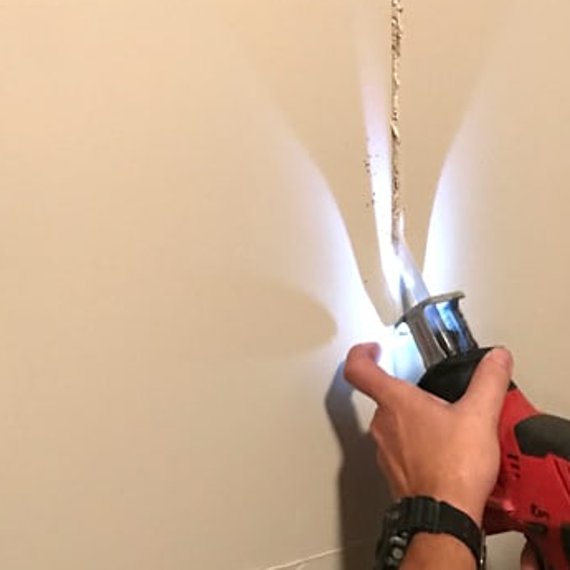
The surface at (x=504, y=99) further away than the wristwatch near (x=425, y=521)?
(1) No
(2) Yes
(2)
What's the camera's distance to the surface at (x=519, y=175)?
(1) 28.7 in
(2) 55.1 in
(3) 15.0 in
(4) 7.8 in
(2)
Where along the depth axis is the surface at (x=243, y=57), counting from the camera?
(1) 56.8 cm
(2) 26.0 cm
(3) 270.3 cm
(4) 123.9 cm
(4)
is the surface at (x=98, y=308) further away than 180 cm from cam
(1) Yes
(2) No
(2)
